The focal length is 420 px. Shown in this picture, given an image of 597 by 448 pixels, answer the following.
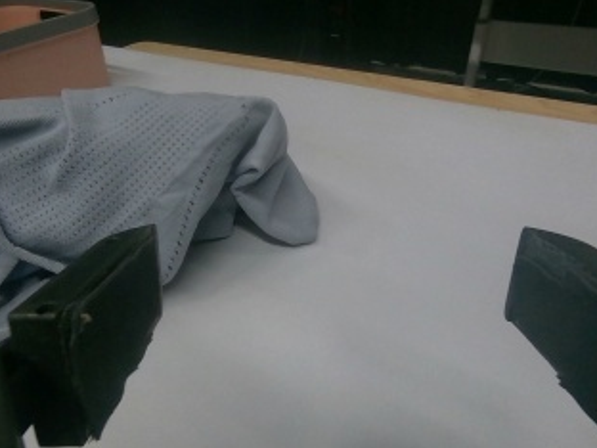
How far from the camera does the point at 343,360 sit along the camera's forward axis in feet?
0.639

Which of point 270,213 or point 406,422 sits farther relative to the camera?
point 270,213

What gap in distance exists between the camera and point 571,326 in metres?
0.073

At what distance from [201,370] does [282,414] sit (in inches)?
1.75

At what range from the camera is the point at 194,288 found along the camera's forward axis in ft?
0.770

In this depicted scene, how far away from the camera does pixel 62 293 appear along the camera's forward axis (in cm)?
6.5

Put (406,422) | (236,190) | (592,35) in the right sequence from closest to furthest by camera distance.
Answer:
(406,422) → (236,190) → (592,35)

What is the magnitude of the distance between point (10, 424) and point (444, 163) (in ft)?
1.059

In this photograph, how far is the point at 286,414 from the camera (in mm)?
176

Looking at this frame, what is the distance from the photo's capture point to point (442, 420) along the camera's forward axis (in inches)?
6.75

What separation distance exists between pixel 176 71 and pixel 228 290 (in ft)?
1.272

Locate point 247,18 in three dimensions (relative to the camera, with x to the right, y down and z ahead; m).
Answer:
(-0.188, -0.760, 1.530)

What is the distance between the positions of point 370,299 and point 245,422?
0.089 meters

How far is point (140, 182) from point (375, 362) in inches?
5.71

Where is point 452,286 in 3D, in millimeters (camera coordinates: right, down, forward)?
(84, 34, 228)

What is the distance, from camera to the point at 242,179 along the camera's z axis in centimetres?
23.1

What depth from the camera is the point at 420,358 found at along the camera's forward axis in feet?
0.637

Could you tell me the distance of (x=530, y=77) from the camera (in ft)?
5.786

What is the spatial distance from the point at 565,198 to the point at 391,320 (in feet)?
0.545

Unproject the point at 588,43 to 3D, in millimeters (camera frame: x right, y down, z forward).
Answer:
(971, -607, 1400)

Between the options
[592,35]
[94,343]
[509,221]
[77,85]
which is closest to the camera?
[94,343]

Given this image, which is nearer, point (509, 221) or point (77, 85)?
point (509, 221)

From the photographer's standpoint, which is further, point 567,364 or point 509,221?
point 509,221
